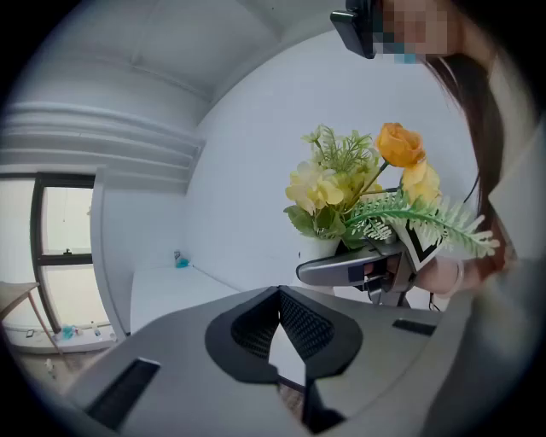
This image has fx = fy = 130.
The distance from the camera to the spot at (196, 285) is 752 mm.
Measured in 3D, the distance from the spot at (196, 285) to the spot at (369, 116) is 1299 mm.
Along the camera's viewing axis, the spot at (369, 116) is 345 mm out.
